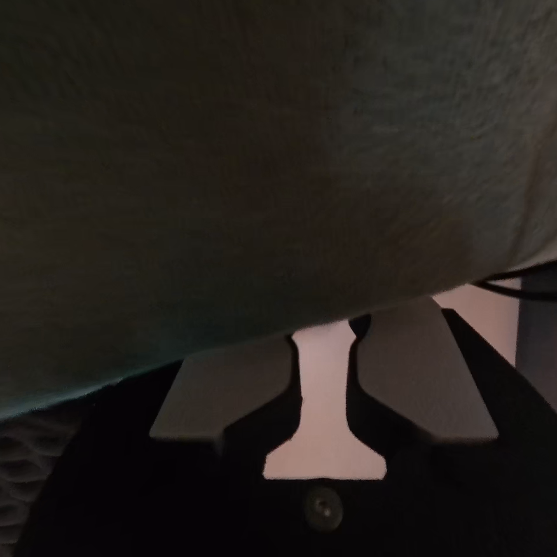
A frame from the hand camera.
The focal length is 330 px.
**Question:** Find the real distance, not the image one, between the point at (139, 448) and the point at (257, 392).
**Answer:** 23 millimetres

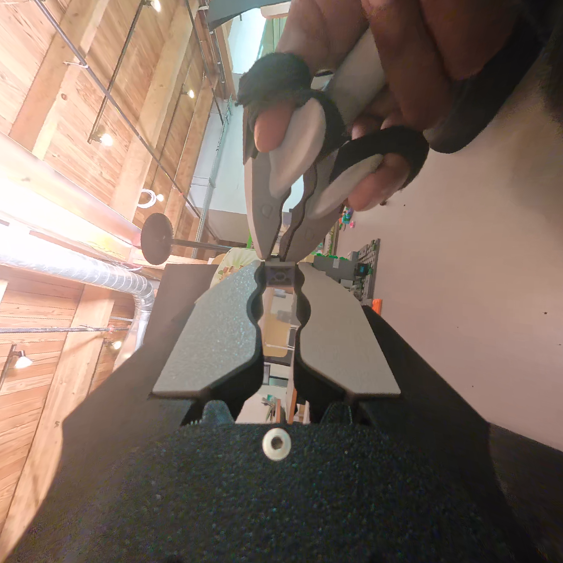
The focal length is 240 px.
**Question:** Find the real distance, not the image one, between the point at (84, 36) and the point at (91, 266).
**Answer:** 2241 millimetres

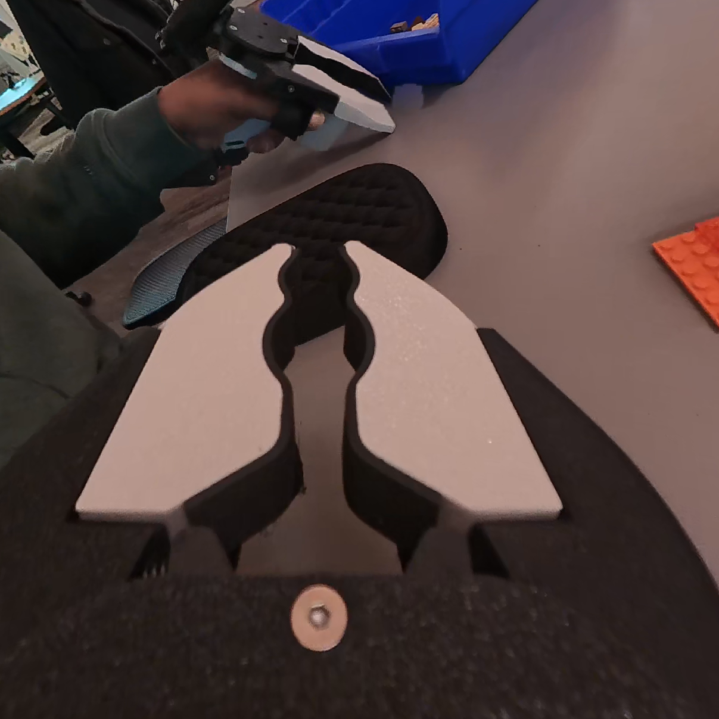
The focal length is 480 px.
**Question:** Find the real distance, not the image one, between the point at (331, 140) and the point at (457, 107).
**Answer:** 114 millimetres

